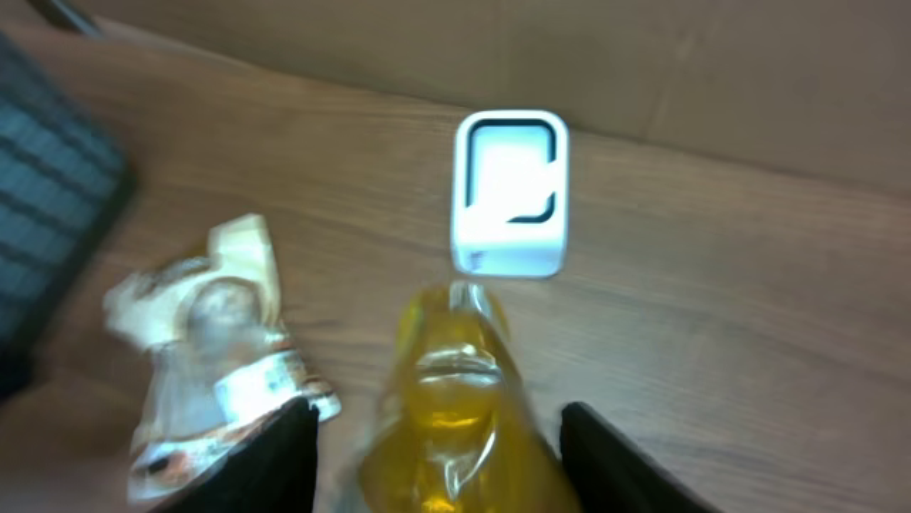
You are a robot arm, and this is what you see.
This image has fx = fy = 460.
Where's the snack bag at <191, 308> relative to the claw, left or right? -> Left.
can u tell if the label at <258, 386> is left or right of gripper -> Left.
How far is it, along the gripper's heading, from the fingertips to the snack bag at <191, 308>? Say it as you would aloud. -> Two hundred sixty-eight millimetres.
